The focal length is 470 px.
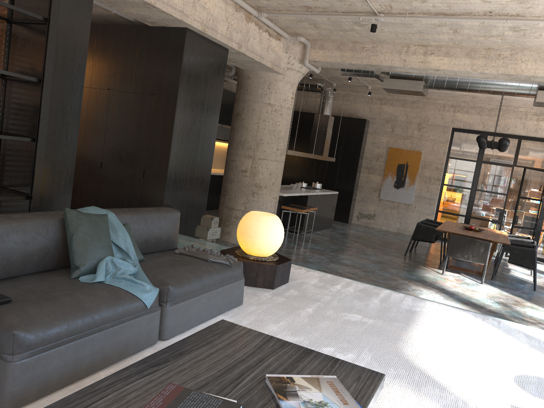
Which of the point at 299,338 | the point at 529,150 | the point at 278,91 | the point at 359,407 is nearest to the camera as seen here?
the point at 359,407

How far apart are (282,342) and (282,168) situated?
20.8ft

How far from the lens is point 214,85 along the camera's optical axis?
21.1 ft

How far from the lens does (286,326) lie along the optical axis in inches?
136

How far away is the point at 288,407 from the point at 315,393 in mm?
177

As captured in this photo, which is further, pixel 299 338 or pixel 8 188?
pixel 8 188

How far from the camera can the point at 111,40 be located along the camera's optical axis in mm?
6191

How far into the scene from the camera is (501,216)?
491 inches

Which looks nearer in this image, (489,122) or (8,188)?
(8,188)

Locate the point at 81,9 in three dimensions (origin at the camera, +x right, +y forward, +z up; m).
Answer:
(-1.72, 4.23, 1.75)

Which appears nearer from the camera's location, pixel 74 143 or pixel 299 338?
pixel 299 338

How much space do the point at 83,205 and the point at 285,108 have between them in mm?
3754

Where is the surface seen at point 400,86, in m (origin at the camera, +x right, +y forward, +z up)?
(2.13, 7.79, 1.95)

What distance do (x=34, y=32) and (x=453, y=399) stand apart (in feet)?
14.3

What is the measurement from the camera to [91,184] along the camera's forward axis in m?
6.42

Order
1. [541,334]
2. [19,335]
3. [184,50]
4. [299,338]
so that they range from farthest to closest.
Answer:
[184,50] > [541,334] > [299,338] > [19,335]

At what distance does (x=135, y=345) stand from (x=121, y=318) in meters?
0.24

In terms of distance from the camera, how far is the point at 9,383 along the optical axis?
1.97m

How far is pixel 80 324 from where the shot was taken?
2259 mm

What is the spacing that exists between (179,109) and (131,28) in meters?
1.27

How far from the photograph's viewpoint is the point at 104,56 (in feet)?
20.5

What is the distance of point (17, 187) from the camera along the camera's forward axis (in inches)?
171

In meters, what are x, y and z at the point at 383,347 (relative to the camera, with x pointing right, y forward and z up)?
(0.80, 3.38, -1.03)
